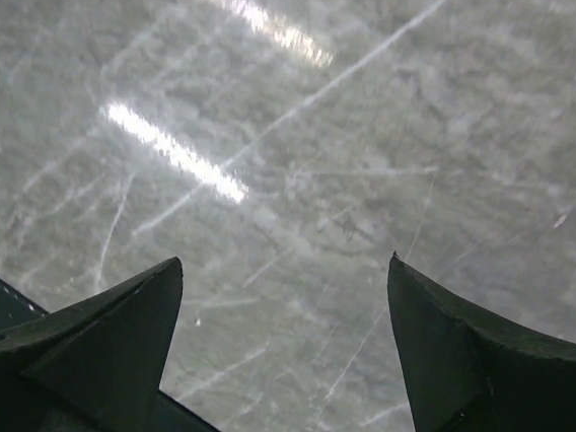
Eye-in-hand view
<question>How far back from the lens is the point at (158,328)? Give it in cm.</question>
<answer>12.6</answer>
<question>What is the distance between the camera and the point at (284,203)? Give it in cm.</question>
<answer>27.9</answer>
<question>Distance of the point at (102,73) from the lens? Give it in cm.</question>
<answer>28.7</answer>
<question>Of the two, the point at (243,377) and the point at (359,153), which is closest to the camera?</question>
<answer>point at (359,153)</answer>
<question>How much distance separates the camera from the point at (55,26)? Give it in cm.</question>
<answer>28.8</answer>
